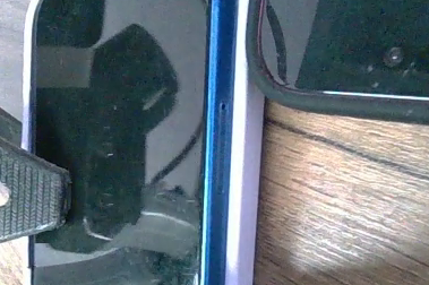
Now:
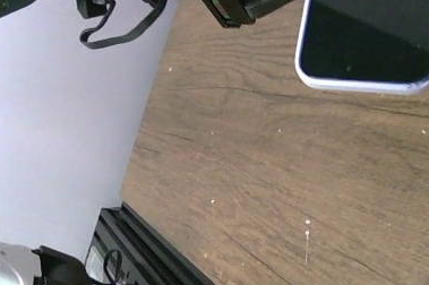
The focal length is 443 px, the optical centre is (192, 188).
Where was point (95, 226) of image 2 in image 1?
out of view
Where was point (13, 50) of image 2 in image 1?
out of view
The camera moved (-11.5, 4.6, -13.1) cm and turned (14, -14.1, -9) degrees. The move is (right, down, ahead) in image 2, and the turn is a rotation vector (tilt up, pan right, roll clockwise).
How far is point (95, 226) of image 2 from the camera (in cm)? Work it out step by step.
Same point in image 1: out of view, so can't triangulate
Estimated depth ≈ 76.5 cm
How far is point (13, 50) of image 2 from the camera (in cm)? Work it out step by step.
Same point in image 1: out of view, so can't triangulate
Estimated depth ≈ 64.2 cm
